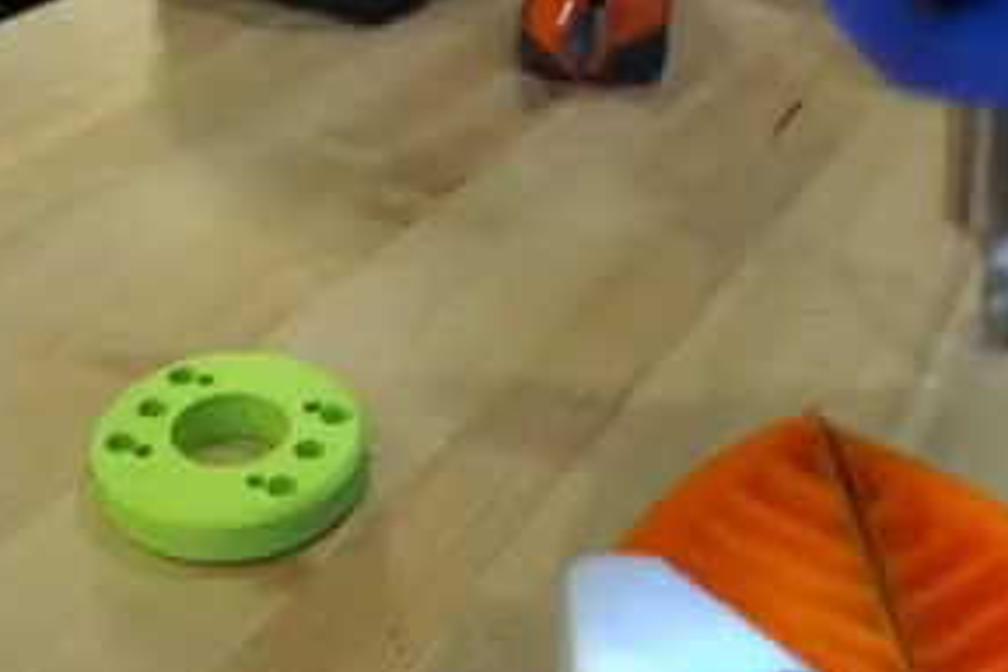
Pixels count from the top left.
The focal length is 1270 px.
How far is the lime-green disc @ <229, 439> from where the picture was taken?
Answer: 44 cm
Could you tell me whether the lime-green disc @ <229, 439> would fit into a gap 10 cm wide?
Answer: yes
